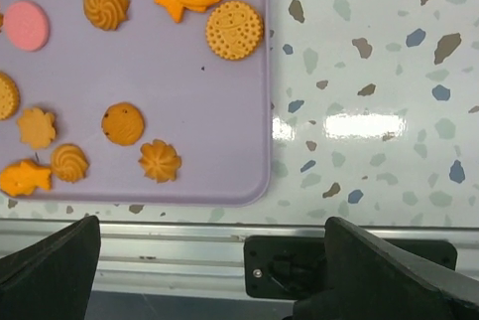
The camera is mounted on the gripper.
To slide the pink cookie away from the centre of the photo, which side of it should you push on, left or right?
Right
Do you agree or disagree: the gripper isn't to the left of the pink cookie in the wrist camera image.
Agree
